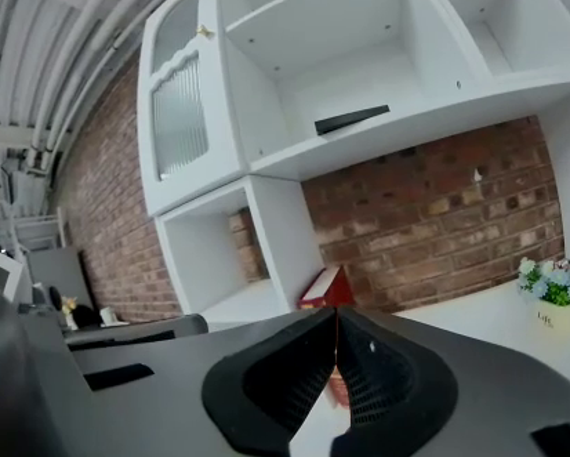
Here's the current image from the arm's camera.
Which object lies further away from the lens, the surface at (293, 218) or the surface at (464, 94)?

The surface at (293, 218).

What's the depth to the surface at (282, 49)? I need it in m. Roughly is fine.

Approx. 0.41 m.

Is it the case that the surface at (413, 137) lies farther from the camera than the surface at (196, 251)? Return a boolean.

False

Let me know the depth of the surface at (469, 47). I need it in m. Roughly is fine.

Approx. 0.16 m.

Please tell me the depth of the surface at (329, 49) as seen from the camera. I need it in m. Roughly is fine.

Approx. 0.42 m.

